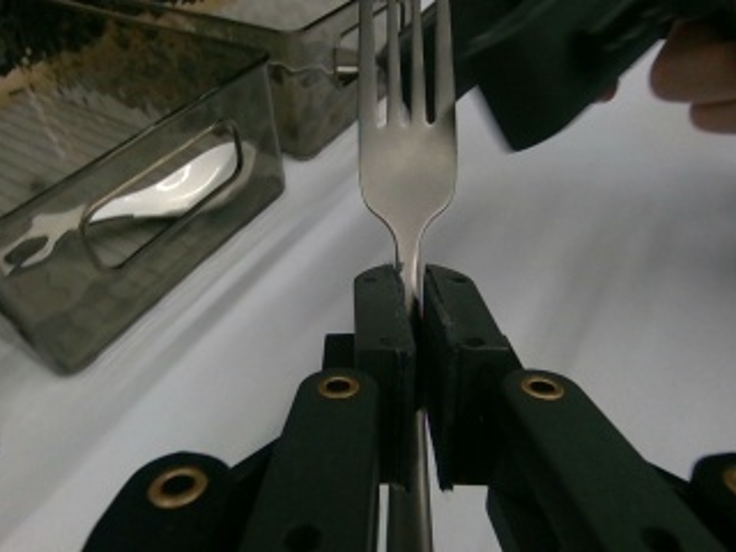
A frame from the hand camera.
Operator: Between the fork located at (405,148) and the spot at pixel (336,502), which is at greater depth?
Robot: The fork located at (405,148), it's more distant.
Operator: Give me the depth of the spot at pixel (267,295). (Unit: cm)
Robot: Estimated at 23.2 cm.
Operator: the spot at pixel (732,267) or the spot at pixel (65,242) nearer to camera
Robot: The spot at pixel (65,242), by the look of it.
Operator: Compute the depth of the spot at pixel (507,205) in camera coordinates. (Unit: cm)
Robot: Close to 27.6 cm.
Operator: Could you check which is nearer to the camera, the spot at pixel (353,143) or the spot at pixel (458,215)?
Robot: It's the spot at pixel (458,215).
